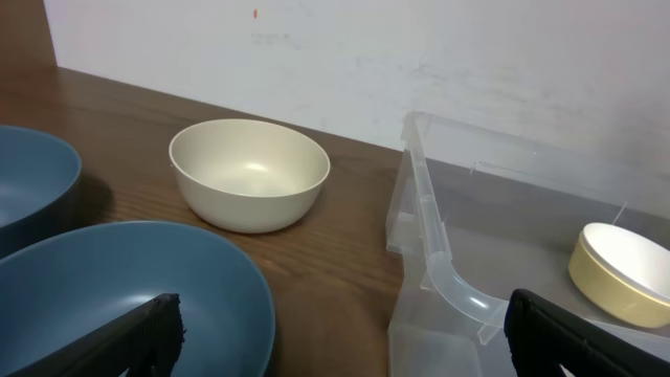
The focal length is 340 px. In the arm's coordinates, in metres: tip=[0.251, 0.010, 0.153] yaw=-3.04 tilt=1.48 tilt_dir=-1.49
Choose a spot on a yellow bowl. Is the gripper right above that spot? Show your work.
Yellow bowl: at (631, 305)
Going straight down, the gripper lands: below the picture
Gap right in the picture ≈ 0.332 m
Gap up in the picture ≈ 0.162 m
Picture right, in the arm's axes = (cos(yaw), sin(yaw)) = (cos(-3.04), sin(-3.04)) = (-0.995, -0.101)
Picture up, in the arm's axes = (-sin(yaw), cos(yaw)) = (0.101, -0.995)
Move = gap right · picture right + gap up · picture up = 0.332 · (-0.995, -0.101) + 0.162 · (0.101, -0.995) = (-0.314, -0.195) m
New position = tip + move = (0.251, 0.010) + (-0.314, -0.195) = (-0.063, -0.185) m
Length of the move = √((-0.314)² + (-0.195)²) = 0.370 m
Lined up (within 0.02 m)? 0.370 ≥ 0.02, so no
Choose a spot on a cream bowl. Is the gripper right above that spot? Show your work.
Cream bowl: at (252, 168)
Going straight down, the gripper lands: below the picture
Gap right in the picture ≈ -0.076 m
Gap up in the picture ≈ 0.323 m
Picture right, in the arm's axes = (cos(yaw), sin(yaw)) = (cos(-3.04), sin(-3.04)) = (-0.995, -0.101)
Picture up, in the arm's axes = (-sin(yaw), cos(yaw)) = (0.101, -0.995)
Move = gap right · picture right + gap up · picture up = -0.076 · (-0.995, -0.101) + 0.323 · (0.101, -0.995) = (0.108, -0.314) m
New position = tip + move = (0.251, 0.010) + (0.108, -0.314) = (0.359, -0.304) m
Length of the move = √(0.108² + (-0.314)²) = 0.332 m
Lined up (within 0.02 m)? 0.332 ≥ 0.02, so no
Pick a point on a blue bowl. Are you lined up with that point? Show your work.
Blue bowl: at (82, 276)
Going straight down, the gripper lands: below the picture
Gap right in the picture ≈ -0.152 m
Gap up in the picture ≈ 0.107 m
Picture right, in the arm's axes = (cos(yaw), sin(yaw)) = (cos(-3.04), sin(-3.04)) = (-0.995, -0.101)
Picture up, in the arm's axes = (-sin(yaw), cos(yaw)) = (0.101, -0.995)
Move = gap right · picture right + gap up · picture up = -0.152 · (-0.995, -0.101) + 0.107 · (0.101, -0.995) = (0.162, -0.091) m
New position = tip + move = (0.251, 0.010) + (0.162, -0.091) = (0.413, -0.081) m
Length of the move = √(0.162² + (-0.091)²) = 0.186 m
Lined up (within 0.02 m)? 0.186 ≥ 0.02, so no
